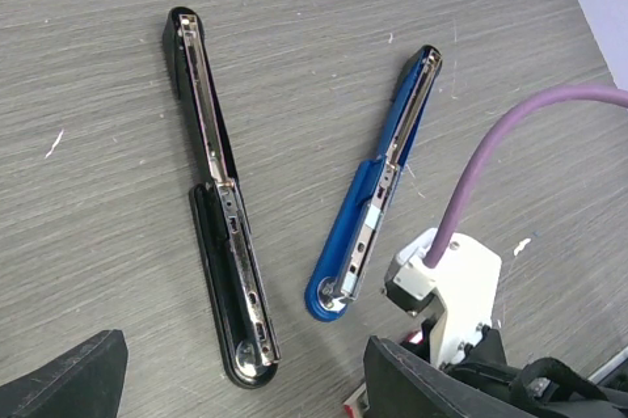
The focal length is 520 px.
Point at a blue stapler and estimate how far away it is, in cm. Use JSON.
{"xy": [333, 287], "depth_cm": 40.6}
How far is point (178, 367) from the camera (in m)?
0.365
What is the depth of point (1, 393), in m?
0.095
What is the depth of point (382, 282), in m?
0.447
